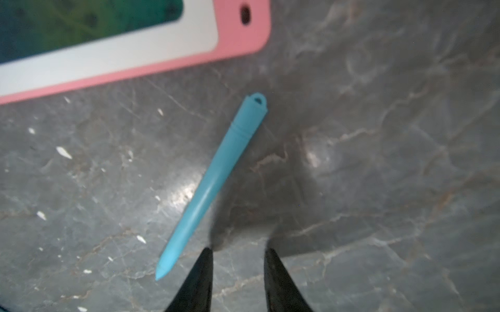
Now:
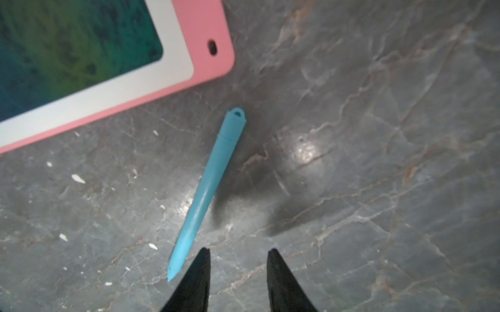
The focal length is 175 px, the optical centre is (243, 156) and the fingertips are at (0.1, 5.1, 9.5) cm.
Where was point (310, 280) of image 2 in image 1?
[308, 298]
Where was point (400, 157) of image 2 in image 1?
[438, 181]
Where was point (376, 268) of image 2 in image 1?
[382, 296]
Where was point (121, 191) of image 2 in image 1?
[112, 173]
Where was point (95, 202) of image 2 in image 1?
[81, 182]
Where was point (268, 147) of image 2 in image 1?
[289, 147]
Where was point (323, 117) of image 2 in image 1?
[360, 122]
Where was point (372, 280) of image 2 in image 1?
[374, 308]
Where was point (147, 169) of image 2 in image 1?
[145, 154]
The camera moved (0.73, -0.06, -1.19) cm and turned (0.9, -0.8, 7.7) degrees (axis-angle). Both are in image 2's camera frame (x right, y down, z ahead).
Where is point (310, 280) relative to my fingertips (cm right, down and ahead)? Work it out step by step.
Match in image 1: (308, 298)
Lens distortion: small
Without the rotation = (308, 298) rotated by (-0.9, 0.8, -7.7) degrees = (331, 293)
Shift in x = 331 - 310 = 21 px
Pixels from centre = 331 - 243 = 88 px
Depth = (focal length * move right - pixels from centre * move ahead) / shift = (175 * 0.73 - 88 * (-1.19)) / 21 = (127.75 - (-104.72)) / 21 = 232.47 / 21 = 11.1 cm
Right of the camera ≈ 4.3 cm
Down from the camera ≈ 7.4 cm
Offset = (right, down, depth) - fingertips = (4.3, 7.4, 11.1) - (0.1, 5.1, 9.5) = (4.2, 2.3, 1.6) cm
Between the fingers? no
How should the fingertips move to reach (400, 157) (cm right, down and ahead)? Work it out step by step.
Match in image 1: (438, 181)
Lens distortion: small
Without the rotation = (438, 181) rotated by (-0.9, 0.8, -7.7) degrees = (446, 157)
Shift in x = 446 - 400 = 46 px
Pixels from centre = 446 - 243 = 203 px
Depth = (focal length * move right - pixels from centre * move ahead) / shift = (175 * 0.73 - 203 * (-1.19)) / 46 = (127.75 - (-241.57)) / 46 = 369.32 / 46 = 8.0 cm
Right of the camera = (x - centre x) * depth / focal length = (400 - 243) * 8.0 / 175 = 7.2 cm
Down from the camera = (y - centre y) * depth / focal length = (157 - 156) * 8.0 / 175 = 0.0 cm
Offset = (right, down, depth) - fingertips = (7.2, 0.0, 8.0) - (0.1, 5.1, 9.5) = (7.1, -5.1, -1.5) cm
Between the fingers? no
